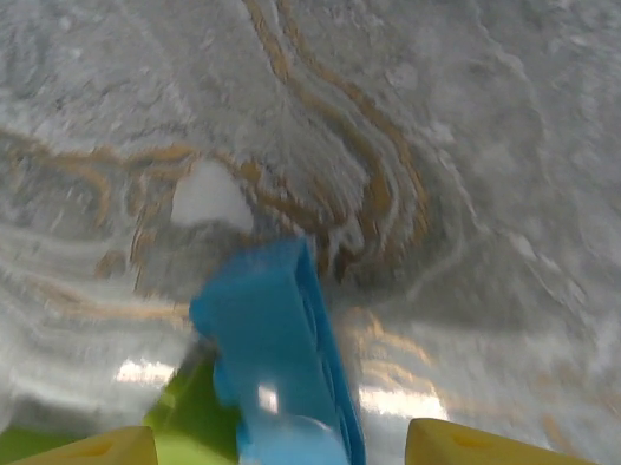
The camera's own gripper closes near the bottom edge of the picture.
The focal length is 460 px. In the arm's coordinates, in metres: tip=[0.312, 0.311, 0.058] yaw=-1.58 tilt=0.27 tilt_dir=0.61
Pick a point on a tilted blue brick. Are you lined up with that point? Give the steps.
Tilted blue brick: pixel (280, 377)
Spot straight below the gripper: (282, 435)
Error right in the picture ~ 0.000 m
Error up in the picture ~ 0.013 m
Picture right, in the arm's axes = (cos(yaw), sin(yaw)) = (cos(-1.58), sin(-1.58)) = (-0.009, -1.000)
Picture up, in the arm's axes = (-sin(yaw), cos(yaw)) = (1.000, -0.009)
Move = error right * picture right + error up * picture up = 0.000 * (-0.009, -1.000) + 0.013 * (1.000, -0.009) = (0.013, 0.000) m
New position = tip + move = (0.312, 0.311) + (0.013, 0.000) = (0.325, 0.311) m
Length of the move = sqrt(0.013**2 + 0.000**2) = 0.013 m
Lined up (within 0.02 m)? 0.013 < 0.02, so yes
